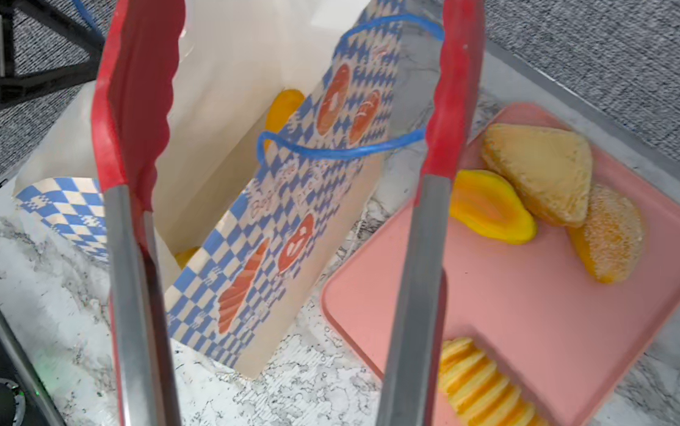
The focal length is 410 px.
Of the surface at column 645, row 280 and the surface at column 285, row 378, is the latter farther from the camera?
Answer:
No.
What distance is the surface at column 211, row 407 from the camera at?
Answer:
422 millimeters.
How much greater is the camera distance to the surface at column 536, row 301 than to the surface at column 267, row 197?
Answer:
241 millimeters.
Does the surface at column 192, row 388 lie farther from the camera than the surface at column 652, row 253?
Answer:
No.
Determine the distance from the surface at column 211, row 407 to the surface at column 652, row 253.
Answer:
518 millimeters.
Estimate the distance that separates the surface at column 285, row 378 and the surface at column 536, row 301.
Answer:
289 millimeters.
